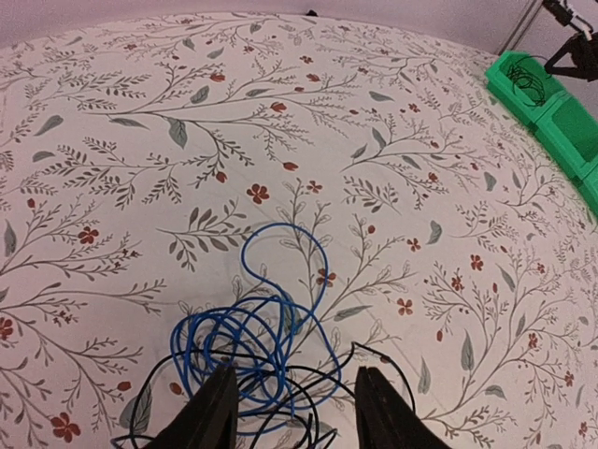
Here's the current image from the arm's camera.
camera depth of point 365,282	218 millimeters
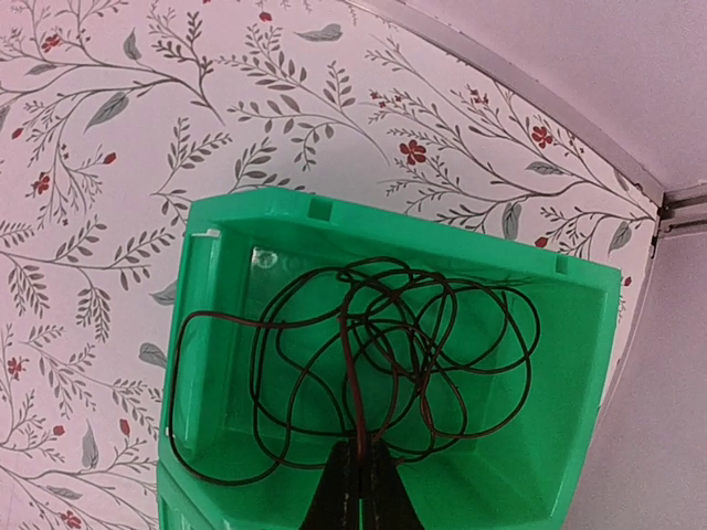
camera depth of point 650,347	250 millimeters
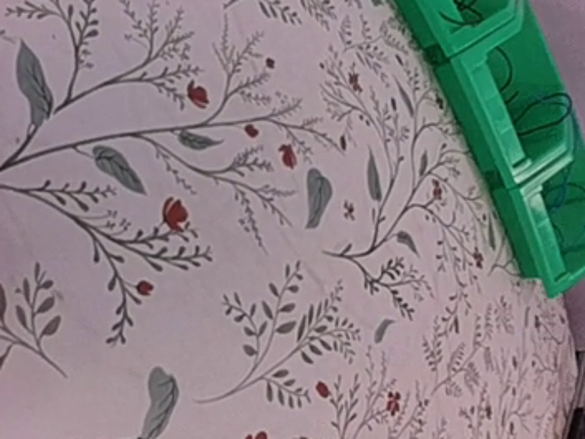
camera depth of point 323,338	246 millimeters
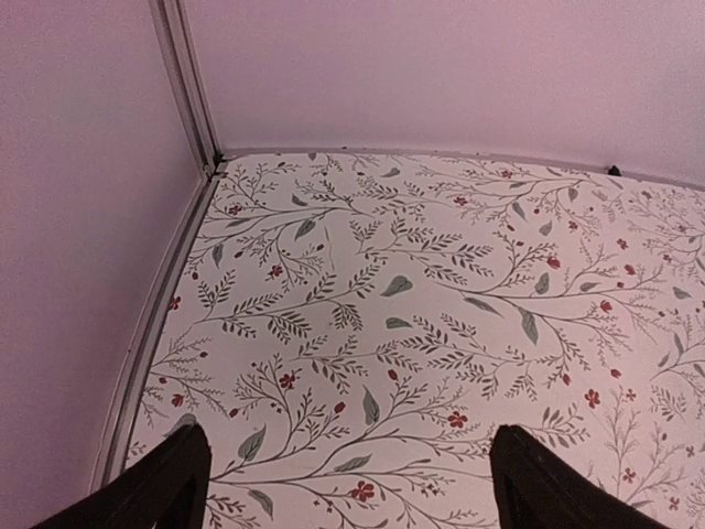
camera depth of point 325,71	423 millimeters
